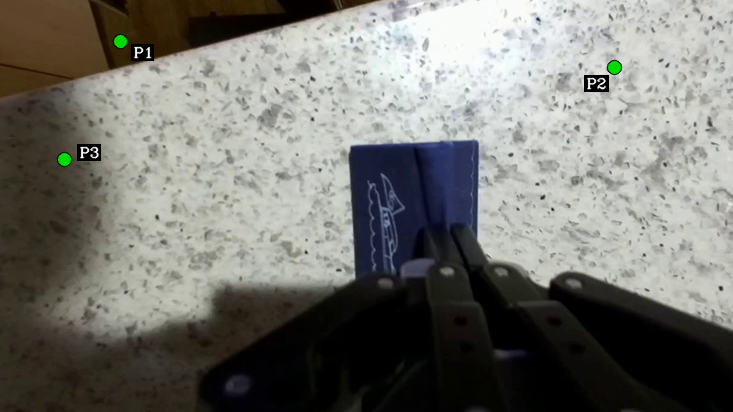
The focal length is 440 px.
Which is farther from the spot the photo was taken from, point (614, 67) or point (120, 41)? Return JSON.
{"answer": "point (120, 41)"}
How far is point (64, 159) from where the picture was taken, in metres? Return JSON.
{"answer_m": 0.230}
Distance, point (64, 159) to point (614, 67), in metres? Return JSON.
{"answer_m": 0.283}
